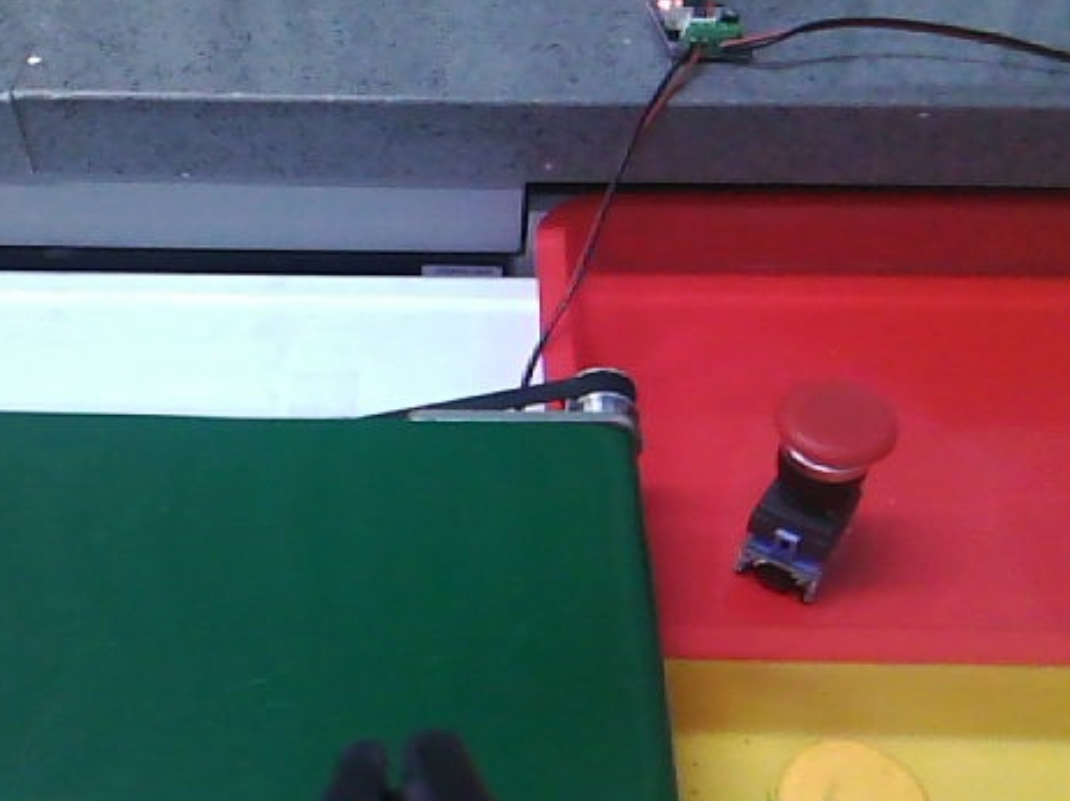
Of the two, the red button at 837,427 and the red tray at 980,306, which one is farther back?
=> the red tray
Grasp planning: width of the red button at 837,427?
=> 3.6 cm
